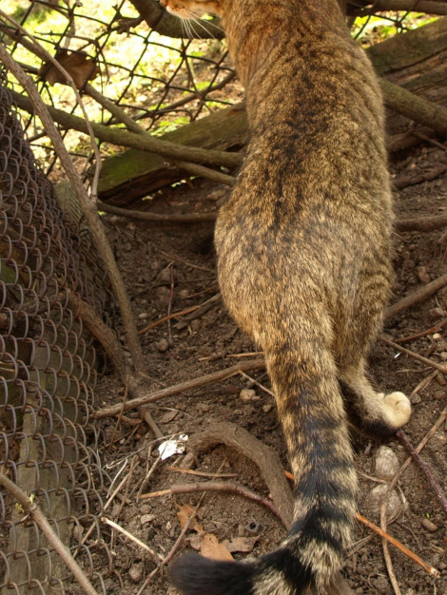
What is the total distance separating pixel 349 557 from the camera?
2.16 metres

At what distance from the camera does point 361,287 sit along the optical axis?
242 cm

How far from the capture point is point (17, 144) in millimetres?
2928

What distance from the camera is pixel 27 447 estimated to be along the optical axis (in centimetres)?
240

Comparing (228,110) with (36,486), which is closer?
(36,486)

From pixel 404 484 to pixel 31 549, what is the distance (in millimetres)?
1281

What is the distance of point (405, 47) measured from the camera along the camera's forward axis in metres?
3.89

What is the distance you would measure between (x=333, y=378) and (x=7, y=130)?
69.8 inches

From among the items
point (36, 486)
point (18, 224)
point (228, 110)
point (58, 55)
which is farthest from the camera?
point (228, 110)

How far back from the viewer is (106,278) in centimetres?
345

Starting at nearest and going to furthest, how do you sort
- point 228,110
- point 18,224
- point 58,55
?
point 18,224
point 58,55
point 228,110

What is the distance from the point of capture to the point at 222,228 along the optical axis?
101 inches

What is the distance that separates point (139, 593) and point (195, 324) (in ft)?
4.70

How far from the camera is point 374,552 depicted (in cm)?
217

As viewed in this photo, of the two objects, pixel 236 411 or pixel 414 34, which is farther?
pixel 414 34

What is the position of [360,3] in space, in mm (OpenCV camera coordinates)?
(879, -1883, 4092)

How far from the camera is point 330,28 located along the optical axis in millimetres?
3098

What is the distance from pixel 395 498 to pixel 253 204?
45.4 inches

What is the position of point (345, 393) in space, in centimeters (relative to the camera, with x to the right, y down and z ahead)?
(46, 36, 251)

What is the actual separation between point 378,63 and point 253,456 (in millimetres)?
2633

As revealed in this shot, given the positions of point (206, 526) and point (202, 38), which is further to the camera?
point (202, 38)

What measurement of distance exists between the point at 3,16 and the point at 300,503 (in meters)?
2.31

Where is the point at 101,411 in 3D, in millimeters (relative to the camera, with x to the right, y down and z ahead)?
(-502, 466, 2761)
